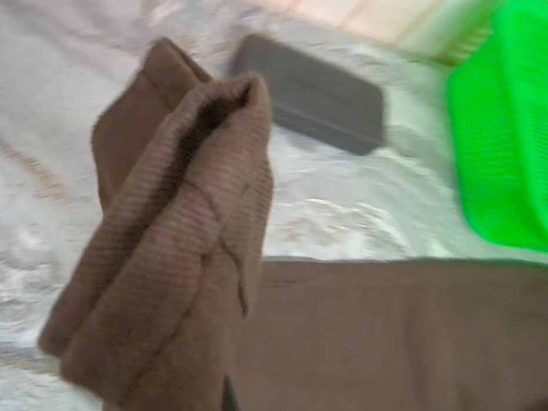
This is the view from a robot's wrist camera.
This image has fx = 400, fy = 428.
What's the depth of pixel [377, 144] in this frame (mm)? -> about 401 mm
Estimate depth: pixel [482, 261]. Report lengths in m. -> about 0.473 m
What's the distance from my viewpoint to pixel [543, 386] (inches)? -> about 18.4 in
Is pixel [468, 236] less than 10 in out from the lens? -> nope
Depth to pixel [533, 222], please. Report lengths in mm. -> about 389 mm
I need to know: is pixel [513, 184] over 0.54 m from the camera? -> nope
